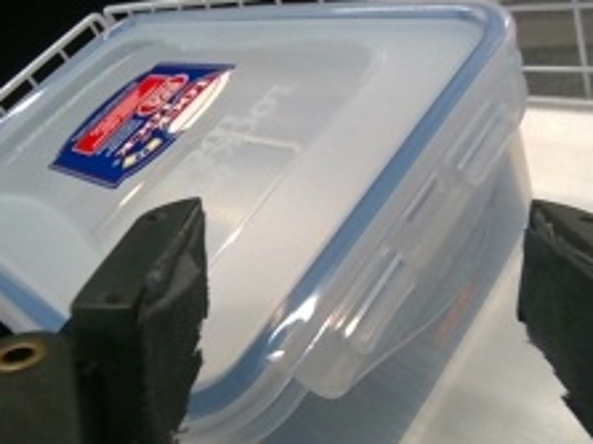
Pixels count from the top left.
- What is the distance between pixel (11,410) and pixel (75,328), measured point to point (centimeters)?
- Around 1.3 cm, point to point.
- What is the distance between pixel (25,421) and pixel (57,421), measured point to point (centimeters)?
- Around 0.3 cm, point to point.
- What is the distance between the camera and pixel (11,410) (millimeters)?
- That's 66 mm.
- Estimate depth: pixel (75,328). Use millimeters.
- Pixel (75,328) sits about 77 mm away.
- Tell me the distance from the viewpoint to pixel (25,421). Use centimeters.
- The depth is 6.5 cm.
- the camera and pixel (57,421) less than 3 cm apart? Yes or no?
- No.
